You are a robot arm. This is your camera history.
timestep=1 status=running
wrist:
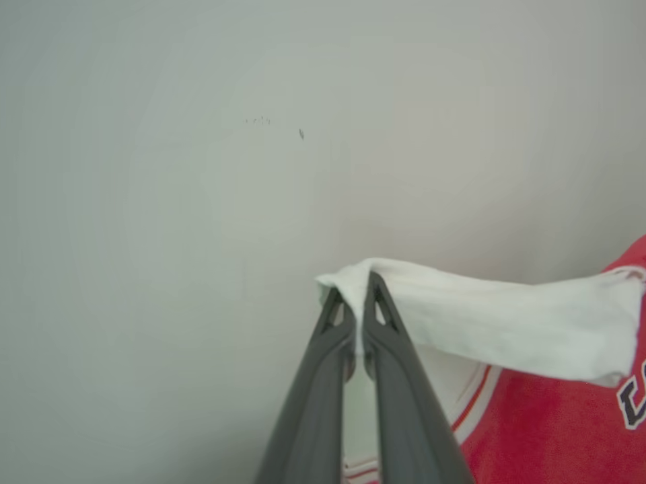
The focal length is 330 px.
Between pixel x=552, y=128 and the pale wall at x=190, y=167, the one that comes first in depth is the pale wall at x=190, y=167.
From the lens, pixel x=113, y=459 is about 39.5 centimetres away.
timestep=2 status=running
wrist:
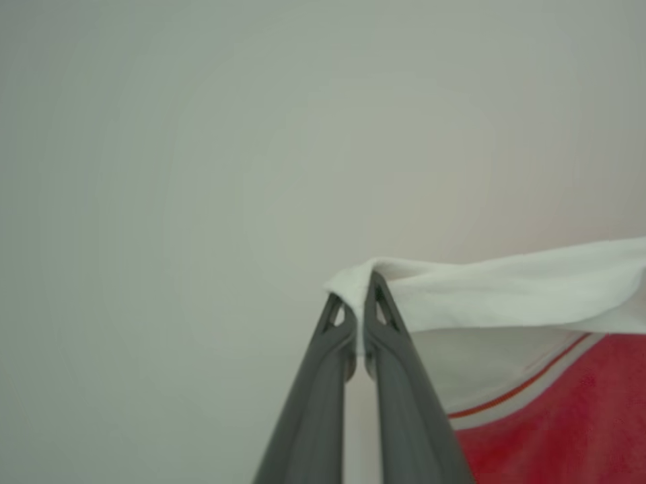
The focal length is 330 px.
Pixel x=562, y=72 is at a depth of 27.1 centimetres.
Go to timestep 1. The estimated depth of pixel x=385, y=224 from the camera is 34.4 centimetres.
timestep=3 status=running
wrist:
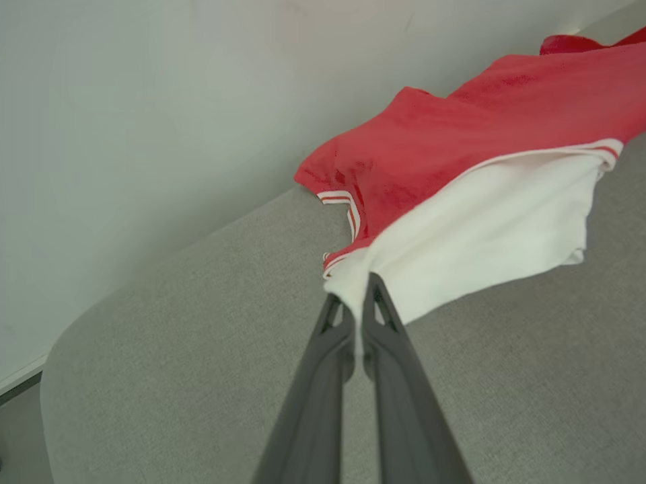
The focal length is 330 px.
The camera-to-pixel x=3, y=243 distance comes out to 44.6 centimetres.
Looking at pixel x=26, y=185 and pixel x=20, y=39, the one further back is pixel x=26, y=185.
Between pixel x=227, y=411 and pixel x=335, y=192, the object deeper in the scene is pixel x=335, y=192.
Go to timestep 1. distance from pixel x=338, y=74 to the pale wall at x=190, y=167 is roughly 14.5 centimetres
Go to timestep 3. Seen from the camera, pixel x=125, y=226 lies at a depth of 52.1 centimetres.
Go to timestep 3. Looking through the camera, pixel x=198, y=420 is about 28.7 centimetres away.
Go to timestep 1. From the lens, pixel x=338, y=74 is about 27.3 centimetres away.
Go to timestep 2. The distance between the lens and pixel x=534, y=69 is 26.8 centimetres.
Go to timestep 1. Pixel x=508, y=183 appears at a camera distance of 36.0 centimetres.
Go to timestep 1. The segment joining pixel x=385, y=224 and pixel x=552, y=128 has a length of 21.8 centimetres.
